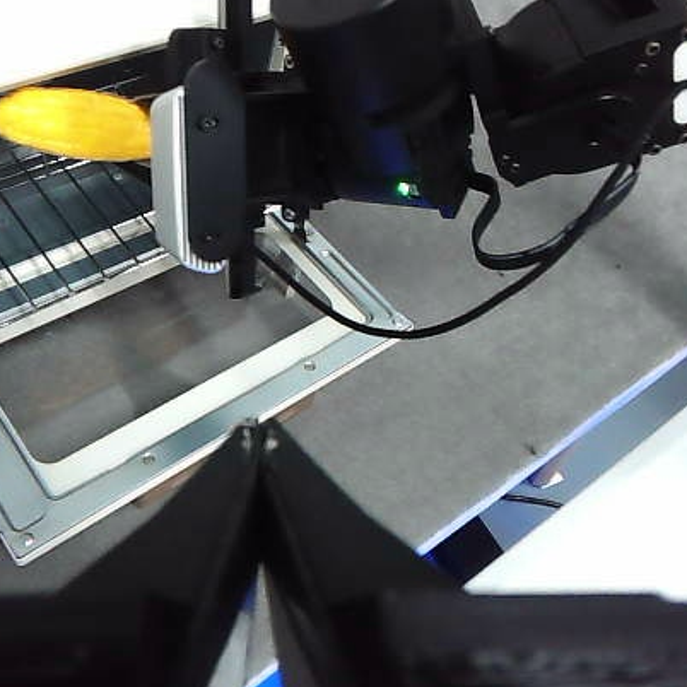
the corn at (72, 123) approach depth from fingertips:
26 cm
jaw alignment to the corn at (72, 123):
9 cm left; 2 cm up
